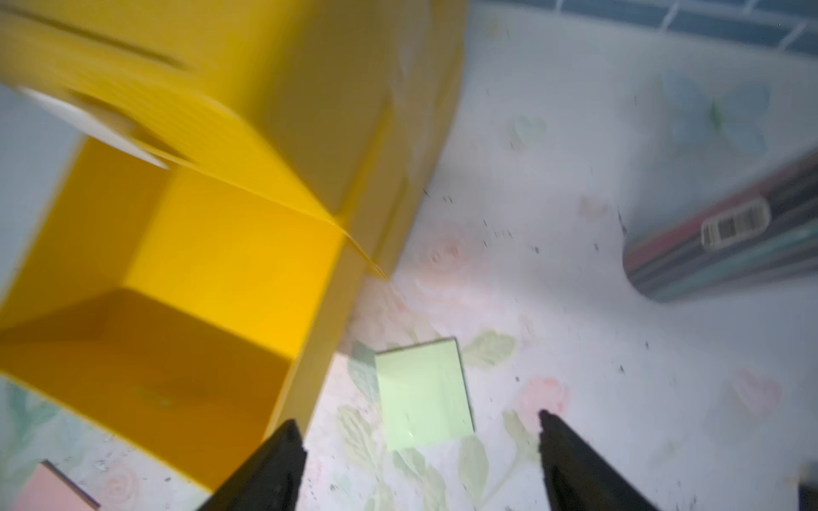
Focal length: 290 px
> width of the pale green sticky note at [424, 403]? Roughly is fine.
8 cm.
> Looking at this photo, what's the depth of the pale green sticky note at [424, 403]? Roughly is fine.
27 cm.
